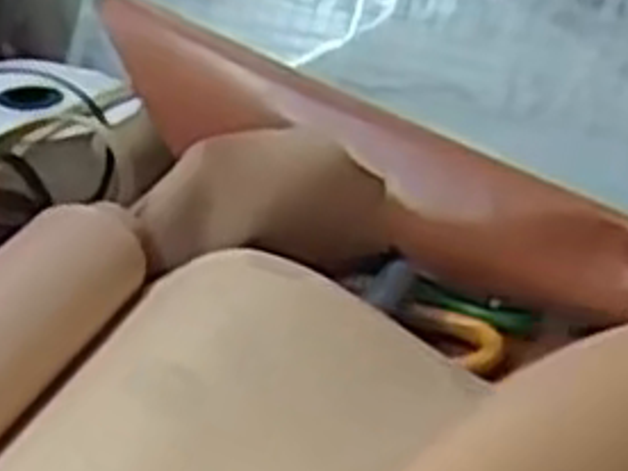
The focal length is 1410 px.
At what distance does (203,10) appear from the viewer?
70.8cm

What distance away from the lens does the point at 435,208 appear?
575 millimetres

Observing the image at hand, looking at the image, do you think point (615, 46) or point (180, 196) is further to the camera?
point (615, 46)

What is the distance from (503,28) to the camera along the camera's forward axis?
2.209ft

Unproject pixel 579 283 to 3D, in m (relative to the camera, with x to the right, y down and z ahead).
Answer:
(0.101, 0.019, 0.564)

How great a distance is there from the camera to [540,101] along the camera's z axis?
2.197 ft

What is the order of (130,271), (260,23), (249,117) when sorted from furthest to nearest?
(260,23) > (249,117) > (130,271)

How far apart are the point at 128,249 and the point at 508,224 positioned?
150 millimetres

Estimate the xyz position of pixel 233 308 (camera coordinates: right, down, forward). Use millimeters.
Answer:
(-29, 26, 509)

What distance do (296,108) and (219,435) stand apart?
20.1 centimetres

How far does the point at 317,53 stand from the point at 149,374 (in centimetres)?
25.8

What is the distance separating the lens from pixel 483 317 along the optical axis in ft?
1.921

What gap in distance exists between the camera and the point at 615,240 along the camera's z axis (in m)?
0.557

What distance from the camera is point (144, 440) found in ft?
1.457

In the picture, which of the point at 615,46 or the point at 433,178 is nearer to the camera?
the point at 433,178

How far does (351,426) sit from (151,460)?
74 mm

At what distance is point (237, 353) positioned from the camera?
49.0cm

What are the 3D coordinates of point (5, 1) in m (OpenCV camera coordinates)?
(-0.171, -0.131, 0.773)

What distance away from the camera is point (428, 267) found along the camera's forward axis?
1.902ft

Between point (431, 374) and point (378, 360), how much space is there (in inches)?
0.76

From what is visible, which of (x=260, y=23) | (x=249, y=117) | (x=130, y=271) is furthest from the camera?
(x=260, y=23)

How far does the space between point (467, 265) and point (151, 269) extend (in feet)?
0.415

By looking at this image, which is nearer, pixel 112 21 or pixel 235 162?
pixel 235 162
